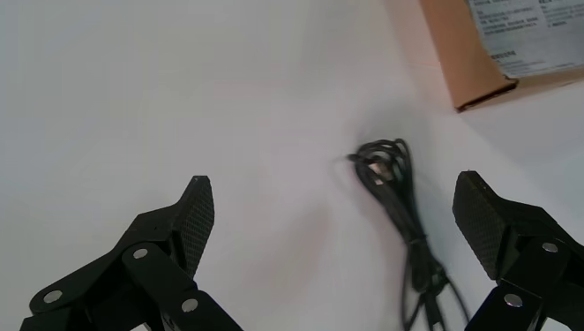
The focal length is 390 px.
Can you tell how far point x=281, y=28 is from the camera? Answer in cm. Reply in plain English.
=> Looks like 24.4 cm.
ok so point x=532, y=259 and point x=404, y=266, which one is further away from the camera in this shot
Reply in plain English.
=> Probably point x=404, y=266.
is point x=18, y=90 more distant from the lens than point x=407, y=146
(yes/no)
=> No.
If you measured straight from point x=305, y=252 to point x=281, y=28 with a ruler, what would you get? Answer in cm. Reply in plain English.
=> About 14.0 cm apart.
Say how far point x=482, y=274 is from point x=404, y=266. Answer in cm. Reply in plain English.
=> My estimate is 6.1 cm.
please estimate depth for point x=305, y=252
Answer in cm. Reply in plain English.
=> Close to 22.4 cm.
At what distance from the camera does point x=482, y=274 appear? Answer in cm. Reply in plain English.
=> The depth is 25.3 cm.
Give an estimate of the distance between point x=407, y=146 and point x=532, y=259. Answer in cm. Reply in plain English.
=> Approximately 15.0 cm.
